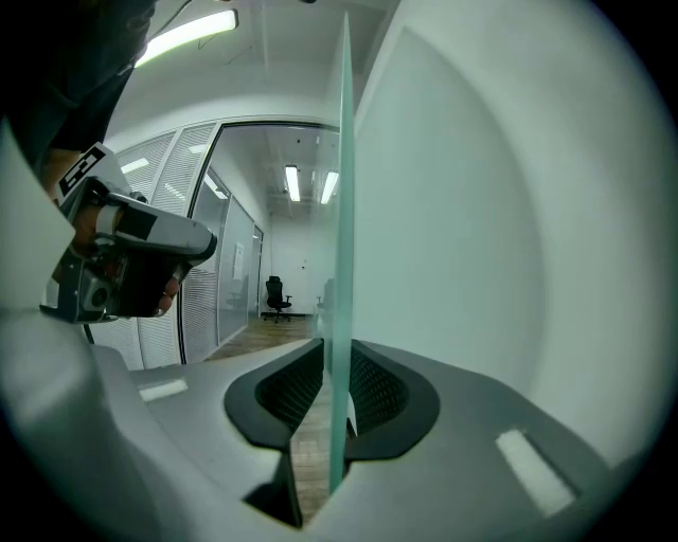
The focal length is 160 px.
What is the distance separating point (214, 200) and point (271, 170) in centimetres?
201.0

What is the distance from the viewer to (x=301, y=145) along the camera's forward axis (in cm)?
262.4

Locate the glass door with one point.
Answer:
(344, 180)

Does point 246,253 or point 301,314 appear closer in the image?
point 246,253

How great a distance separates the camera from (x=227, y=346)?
1.83 metres

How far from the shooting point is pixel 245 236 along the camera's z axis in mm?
2718

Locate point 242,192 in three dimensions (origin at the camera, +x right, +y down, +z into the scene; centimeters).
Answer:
(-167.0, -127.7, 238.6)

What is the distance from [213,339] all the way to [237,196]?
2.16 meters

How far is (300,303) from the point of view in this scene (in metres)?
4.03

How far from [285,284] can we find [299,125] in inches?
139.58

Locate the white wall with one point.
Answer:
(487, 234)

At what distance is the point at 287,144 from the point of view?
2.57 m

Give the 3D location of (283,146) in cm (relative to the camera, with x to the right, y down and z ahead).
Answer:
(-107.8, -232.2, 260.7)

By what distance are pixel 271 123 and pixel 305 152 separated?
2190 millimetres

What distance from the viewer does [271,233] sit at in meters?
4.05

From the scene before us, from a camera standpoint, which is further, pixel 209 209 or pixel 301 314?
pixel 301 314

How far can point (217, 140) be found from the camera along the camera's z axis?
0.86 metres

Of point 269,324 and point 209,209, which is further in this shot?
point 269,324

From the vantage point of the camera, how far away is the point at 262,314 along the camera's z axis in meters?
3.69
